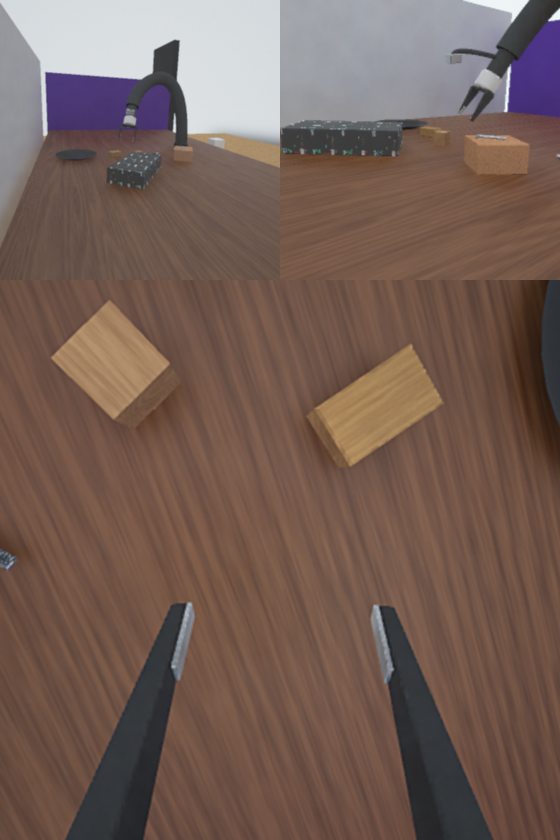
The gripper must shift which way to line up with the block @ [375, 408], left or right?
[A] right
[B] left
A
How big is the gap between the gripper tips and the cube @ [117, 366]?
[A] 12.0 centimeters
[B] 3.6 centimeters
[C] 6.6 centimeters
A
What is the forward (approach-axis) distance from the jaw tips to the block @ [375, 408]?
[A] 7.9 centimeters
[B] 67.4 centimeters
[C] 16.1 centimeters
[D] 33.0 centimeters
A
